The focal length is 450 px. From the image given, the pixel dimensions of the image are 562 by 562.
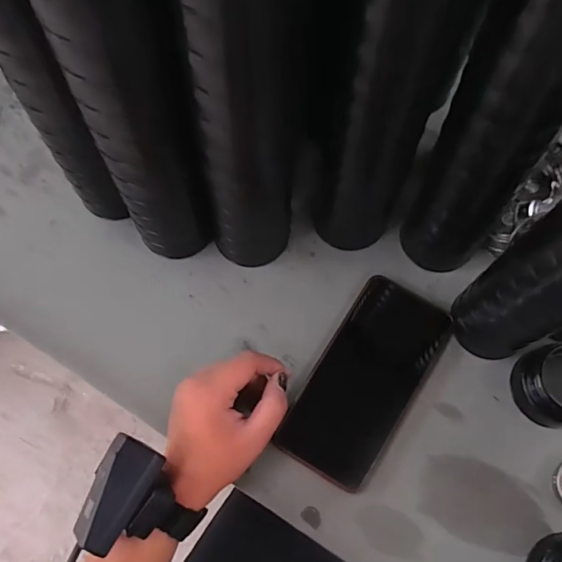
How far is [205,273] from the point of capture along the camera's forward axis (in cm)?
39.9

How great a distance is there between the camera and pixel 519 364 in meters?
0.358

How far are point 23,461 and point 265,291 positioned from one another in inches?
34.21

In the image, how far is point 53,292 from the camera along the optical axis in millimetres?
387

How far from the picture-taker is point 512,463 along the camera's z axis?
33.4 cm

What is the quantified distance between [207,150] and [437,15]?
0.137 meters

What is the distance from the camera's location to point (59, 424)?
0.986 m

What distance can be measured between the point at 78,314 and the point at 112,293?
1.29 inches

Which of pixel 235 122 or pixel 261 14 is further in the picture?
pixel 235 122

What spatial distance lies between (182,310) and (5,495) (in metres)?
0.855

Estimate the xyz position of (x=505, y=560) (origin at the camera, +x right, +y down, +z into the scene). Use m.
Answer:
(0.167, 0.208, 0.301)

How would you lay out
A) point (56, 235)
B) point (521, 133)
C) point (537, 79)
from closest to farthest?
1. point (537, 79)
2. point (521, 133)
3. point (56, 235)

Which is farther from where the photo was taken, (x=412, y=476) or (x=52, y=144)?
(x=52, y=144)

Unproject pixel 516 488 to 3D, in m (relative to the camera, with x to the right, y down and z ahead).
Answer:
(0.181, 0.161, 0.325)

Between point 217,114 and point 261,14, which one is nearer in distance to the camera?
point 261,14

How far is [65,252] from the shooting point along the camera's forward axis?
407mm

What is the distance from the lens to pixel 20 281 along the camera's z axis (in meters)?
0.389

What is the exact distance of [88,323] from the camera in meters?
0.377

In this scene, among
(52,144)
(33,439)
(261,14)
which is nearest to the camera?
(261,14)

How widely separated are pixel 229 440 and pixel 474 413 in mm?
202

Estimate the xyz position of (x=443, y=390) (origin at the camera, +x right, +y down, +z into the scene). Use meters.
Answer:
(0.132, 0.092, 0.357)

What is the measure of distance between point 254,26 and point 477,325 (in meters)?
0.244

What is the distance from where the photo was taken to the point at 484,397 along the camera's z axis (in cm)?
35.9
